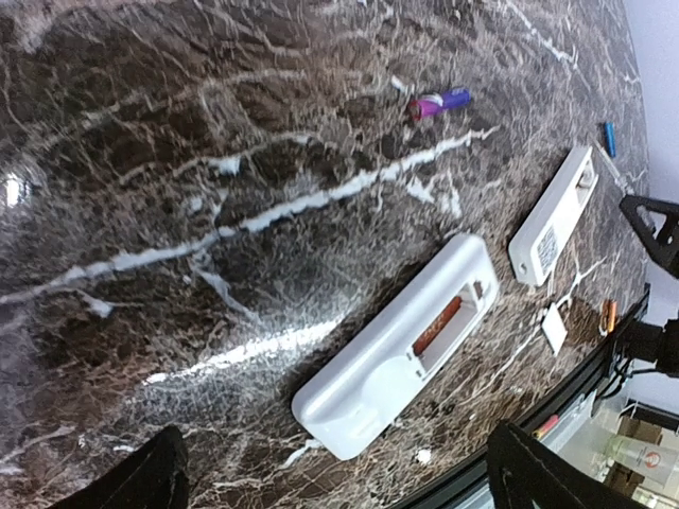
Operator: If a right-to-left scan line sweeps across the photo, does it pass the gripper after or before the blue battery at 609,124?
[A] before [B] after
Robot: [B] after
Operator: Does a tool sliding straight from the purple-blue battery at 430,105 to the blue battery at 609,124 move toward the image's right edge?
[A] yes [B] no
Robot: [A] yes
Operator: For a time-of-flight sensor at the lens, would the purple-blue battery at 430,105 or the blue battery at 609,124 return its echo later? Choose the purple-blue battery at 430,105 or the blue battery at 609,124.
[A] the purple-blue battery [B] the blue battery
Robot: [B] the blue battery
